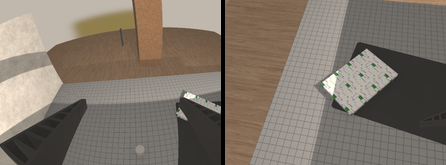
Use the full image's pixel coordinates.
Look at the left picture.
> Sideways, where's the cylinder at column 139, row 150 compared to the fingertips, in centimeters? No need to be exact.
Right: 3 centimeters.
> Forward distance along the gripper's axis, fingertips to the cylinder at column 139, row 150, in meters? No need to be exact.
0.07 meters.
